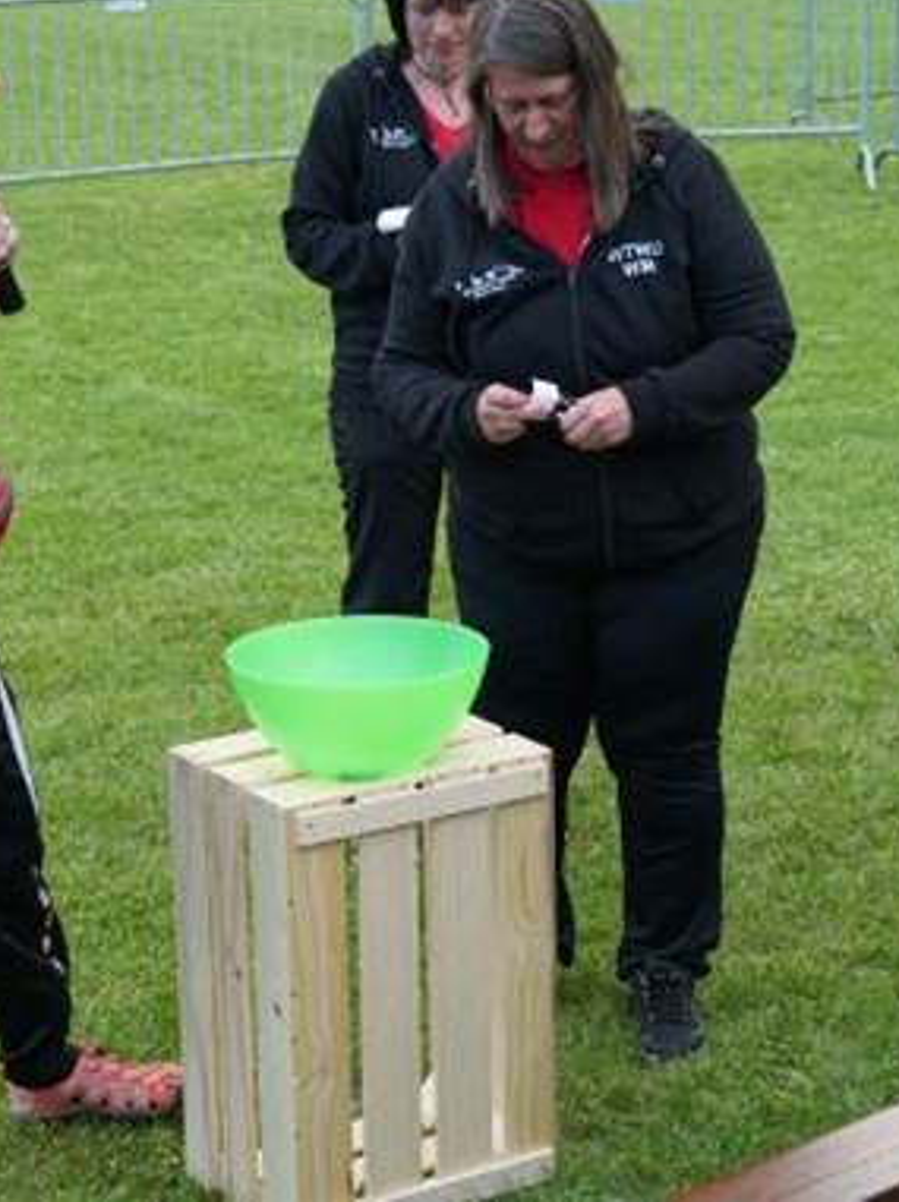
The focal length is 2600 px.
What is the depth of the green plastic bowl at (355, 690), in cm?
377.5
